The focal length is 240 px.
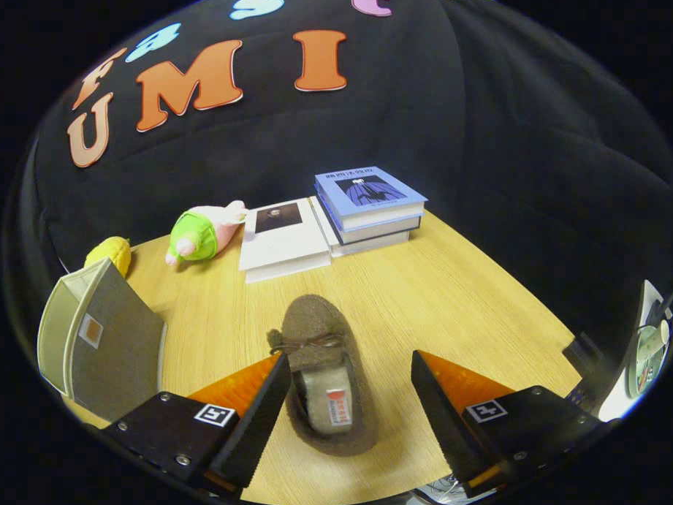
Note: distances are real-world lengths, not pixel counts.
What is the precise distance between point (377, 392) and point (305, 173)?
71.0 cm

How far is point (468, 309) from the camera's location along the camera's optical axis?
30.2 centimetres

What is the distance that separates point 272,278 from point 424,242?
0.306 m

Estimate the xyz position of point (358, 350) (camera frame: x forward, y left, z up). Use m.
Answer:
(0.271, -0.026, -0.138)

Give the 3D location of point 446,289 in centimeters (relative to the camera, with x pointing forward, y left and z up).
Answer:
(34.4, -17.1, -6.5)

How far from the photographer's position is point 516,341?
0.235m

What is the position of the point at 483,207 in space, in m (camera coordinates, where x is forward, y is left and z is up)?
(0.761, -0.544, 0.199)

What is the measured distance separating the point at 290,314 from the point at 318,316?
0.115 feet

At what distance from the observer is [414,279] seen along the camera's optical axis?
373 mm

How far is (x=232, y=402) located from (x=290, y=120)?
0.756 metres

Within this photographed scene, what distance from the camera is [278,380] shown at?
0.116 meters

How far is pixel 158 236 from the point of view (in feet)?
2.228

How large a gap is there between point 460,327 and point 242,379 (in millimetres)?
281

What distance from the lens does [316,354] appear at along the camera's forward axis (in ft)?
0.654

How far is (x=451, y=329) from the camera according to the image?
0.908 ft

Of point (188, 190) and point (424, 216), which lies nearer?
point (424, 216)

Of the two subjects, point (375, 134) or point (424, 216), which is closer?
point (424, 216)

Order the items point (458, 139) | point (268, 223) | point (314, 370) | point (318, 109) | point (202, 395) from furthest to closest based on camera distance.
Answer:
1. point (458, 139)
2. point (318, 109)
3. point (268, 223)
4. point (314, 370)
5. point (202, 395)

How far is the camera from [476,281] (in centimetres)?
34.9

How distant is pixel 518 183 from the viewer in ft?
1.956

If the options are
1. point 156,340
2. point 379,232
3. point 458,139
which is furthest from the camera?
point 458,139

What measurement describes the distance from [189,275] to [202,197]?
36.4 centimetres

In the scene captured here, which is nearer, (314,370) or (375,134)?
(314,370)
